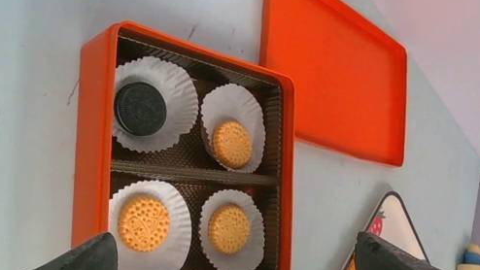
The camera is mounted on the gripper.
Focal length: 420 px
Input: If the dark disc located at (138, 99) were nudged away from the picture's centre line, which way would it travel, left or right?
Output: Left
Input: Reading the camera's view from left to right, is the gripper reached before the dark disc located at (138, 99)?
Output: No
